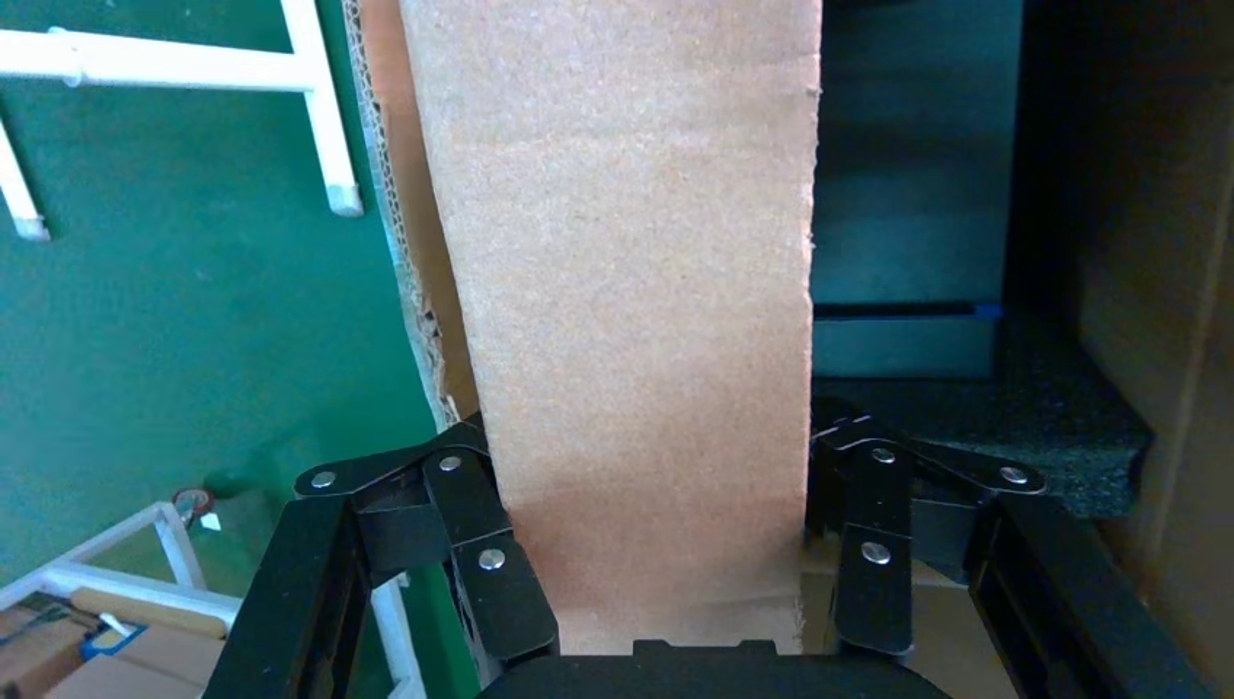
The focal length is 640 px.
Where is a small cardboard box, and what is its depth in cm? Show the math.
Pixel: (641, 291)
Edge pixels: (464, 326), (811, 326)
Size in the image = 811 - 464 = 347 px
True size: about 5.6 cm
Distance = focal length * true size / size in the image = 640 * 5.6 / 347 = 10.3 cm
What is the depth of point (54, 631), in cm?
121.1
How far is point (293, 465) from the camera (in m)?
1.63
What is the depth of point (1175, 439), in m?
0.29
